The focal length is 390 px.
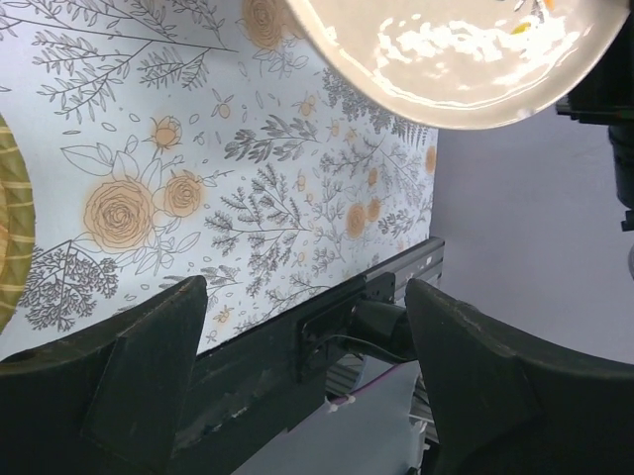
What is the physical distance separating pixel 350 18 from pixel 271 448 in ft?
1.194

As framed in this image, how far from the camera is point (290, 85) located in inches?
12.09

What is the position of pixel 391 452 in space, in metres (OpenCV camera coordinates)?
(0.138, 0.354, 0.644)

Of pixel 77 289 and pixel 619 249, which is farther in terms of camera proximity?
pixel 619 249

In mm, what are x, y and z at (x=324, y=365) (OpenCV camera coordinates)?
(16, 132, 411)

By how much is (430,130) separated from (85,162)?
470 millimetres

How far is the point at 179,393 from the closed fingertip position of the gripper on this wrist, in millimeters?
57

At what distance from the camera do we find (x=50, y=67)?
17.7 cm

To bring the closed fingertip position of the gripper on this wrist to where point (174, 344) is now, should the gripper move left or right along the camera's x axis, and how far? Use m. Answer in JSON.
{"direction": "left", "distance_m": 0.039}

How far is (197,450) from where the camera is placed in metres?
0.291

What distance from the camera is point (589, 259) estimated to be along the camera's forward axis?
1.766ft

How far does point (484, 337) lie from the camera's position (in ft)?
0.289

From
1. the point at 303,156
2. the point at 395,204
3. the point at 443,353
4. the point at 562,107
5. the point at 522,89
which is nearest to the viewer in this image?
the point at 443,353

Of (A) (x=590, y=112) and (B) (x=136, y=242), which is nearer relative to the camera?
(B) (x=136, y=242)

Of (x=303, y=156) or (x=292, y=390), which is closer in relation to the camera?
(x=303, y=156)

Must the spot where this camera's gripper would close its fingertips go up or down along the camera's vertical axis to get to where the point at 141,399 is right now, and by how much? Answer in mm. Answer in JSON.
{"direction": "down", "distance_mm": 20}

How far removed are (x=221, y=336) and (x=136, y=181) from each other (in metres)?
0.132

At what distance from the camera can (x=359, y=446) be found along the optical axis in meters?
0.533

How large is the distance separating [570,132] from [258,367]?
0.506m

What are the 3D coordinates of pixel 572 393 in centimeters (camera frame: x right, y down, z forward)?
(3.9, 2.3, 5.7)

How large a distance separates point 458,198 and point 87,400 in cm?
63.3

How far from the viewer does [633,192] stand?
0.303 m

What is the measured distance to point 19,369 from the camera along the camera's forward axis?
6.1cm

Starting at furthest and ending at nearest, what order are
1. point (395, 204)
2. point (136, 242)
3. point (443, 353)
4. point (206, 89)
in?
point (395, 204), point (206, 89), point (136, 242), point (443, 353)

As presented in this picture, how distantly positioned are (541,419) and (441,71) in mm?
166

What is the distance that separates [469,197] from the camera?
0.619 m

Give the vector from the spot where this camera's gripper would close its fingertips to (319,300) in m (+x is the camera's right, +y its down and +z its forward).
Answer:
(0.012, 0.042, 0.246)
